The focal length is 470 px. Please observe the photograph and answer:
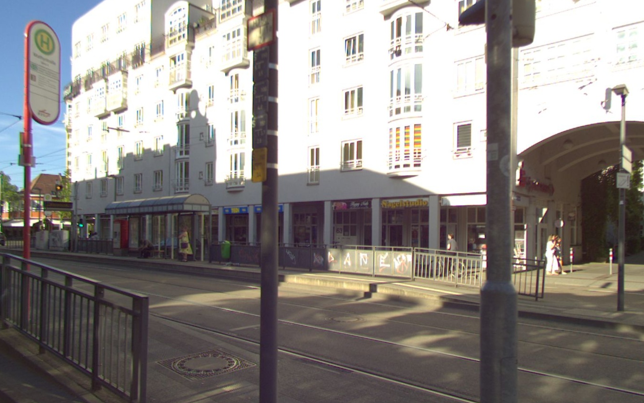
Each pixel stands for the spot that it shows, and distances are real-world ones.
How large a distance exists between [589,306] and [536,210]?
12710 millimetres

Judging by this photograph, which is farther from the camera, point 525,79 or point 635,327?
point 635,327

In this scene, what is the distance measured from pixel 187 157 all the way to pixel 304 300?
27067mm

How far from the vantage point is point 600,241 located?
2768cm

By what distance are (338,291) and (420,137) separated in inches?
482

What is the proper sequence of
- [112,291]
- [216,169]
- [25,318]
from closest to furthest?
1. [25,318]
2. [112,291]
3. [216,169]

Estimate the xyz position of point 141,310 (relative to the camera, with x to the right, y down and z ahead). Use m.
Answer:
(-3.75, 2.20, 9.78)

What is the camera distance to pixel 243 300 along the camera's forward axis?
11.2 metres

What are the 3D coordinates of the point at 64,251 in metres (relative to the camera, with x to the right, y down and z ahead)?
(-17.22, 3.27, 31.79)

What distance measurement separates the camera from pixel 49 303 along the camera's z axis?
26.8 ft

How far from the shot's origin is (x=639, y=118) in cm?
1725

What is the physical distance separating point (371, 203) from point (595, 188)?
47.0ft

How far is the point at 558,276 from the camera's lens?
19334 millimetres

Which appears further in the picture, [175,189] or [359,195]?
[175,189]

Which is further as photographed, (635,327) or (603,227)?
(603,227)

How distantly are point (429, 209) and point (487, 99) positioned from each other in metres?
20.4

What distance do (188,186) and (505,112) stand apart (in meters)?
38.0

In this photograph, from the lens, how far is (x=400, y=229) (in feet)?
104

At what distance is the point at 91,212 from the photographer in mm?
46826

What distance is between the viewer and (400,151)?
2275cm

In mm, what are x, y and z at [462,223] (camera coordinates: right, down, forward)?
(7197, 1092, 24004)

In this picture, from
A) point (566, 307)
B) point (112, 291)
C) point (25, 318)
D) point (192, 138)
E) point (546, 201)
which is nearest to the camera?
point (25, 318)

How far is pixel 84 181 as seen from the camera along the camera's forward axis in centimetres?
4829
